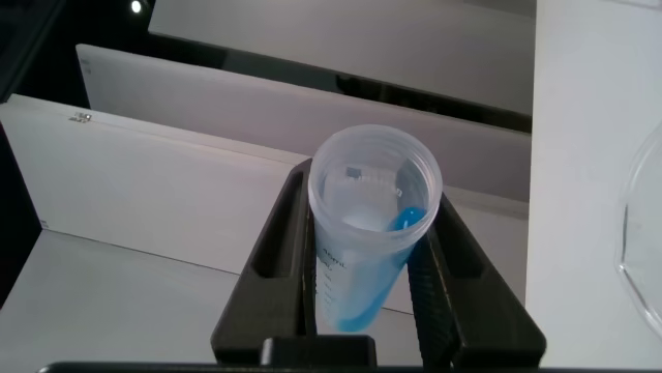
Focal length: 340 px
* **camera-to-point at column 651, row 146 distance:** 209mm
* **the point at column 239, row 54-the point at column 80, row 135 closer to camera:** the point at column 80, row 135
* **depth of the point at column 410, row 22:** 1403mm
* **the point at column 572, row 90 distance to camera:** 296mm
